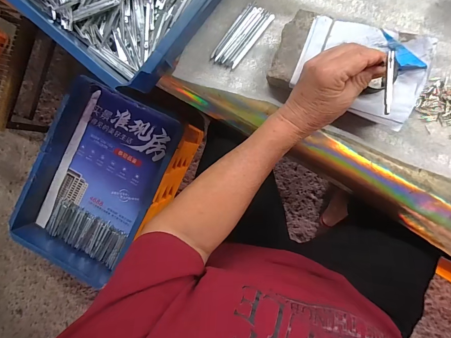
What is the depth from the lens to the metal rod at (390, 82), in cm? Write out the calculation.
Edges: (392, 50), (386, 115)
Real span across the line of sight ≈ 6.2 cm
Span in pixels = √((392 - 386)² + (115 - 50)²) = 65 px
Focal length ≈ 280 px
Depth = focal length × real span / span in pixels = 280 × 6.2 / 65 = 26.7 cm
